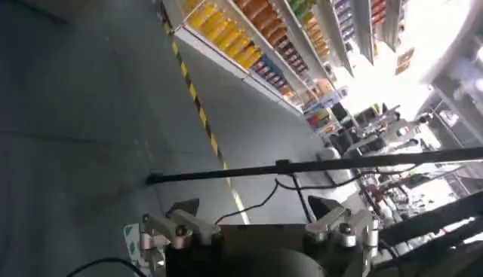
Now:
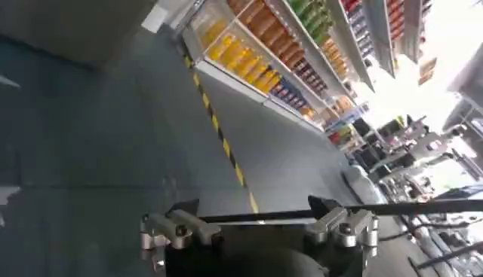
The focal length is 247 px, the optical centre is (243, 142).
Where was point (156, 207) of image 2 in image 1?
[127, 165]
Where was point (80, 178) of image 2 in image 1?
[46, 129]
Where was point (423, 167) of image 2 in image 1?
[391, 151]
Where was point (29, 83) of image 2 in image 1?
out of view
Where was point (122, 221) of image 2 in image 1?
[91, 175]
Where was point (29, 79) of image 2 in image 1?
out of view
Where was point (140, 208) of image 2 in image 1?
[111, 165]
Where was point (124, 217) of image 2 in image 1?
[94, 172]
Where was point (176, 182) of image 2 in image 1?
[149, 144]
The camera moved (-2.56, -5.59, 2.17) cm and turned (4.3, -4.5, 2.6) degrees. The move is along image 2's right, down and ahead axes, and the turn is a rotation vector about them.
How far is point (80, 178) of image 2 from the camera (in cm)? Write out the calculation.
Match in image 1: (46, 129)
Lens distortion: small
Without the rotation = (46, 129) rotated by (-4.3, 4.5, -2.6) degrees = (76, 156)
Shift in y = 156 - 178 = -22 px
Pixels from centre = 156 - 142 = 14 px
Depth = (focal length * move down - pixels from centre * move ahead) / shift = (247 * (-5.59) - 14 * 2.17) / (-22) = (-1380.73 - 30.38) / (-22) = -1411.11 / (-22) = 64.1 cm
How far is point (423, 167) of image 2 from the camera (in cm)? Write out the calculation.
Match in image 1: (391, 151)
Lens distortion: small
Without the rotation = (391, 151) rotated by (-4.3, 4.5, -2.6) degrees = (420, 163)
Shift in y = 163 - 167 = -4 px, too small to triangulate
Estimated depth ~ 408.8 cm
